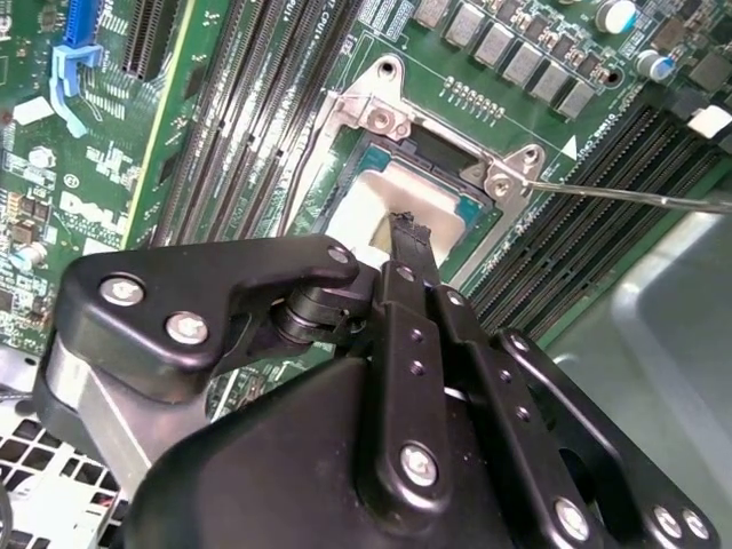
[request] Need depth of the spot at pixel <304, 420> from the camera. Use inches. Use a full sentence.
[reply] Relative to the camera, the spot at pixel <304, 420> sits at a depth of 2.7 in.
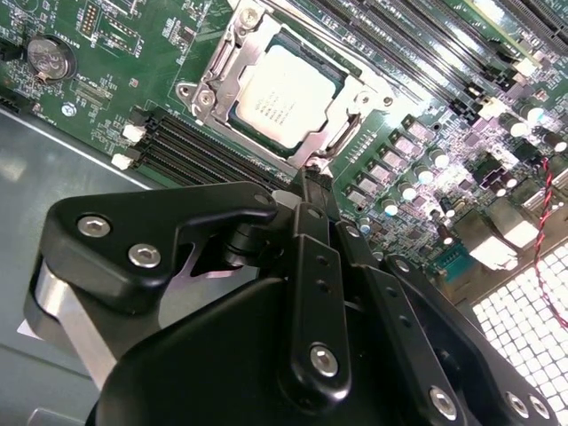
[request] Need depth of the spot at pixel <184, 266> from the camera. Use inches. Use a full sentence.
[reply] Relative to the camera, the spot at pixel <184, 266> sits at a depth of 3.8 in.
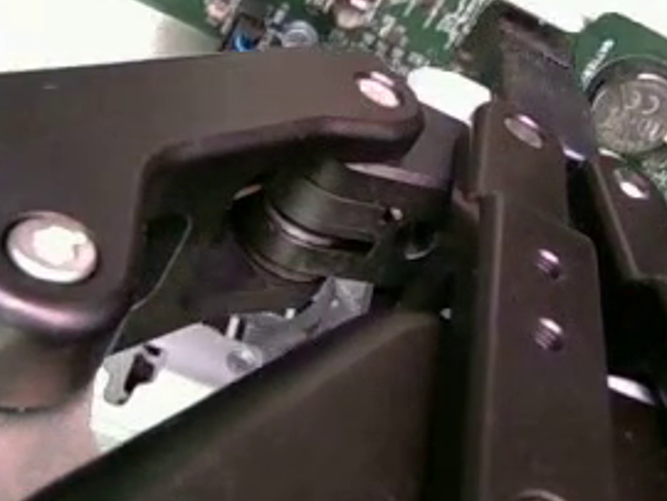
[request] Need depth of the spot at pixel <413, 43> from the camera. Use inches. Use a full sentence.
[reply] Relative to the camera, the spot at pixel <413, 43> sits at a depth of 8.1 in.
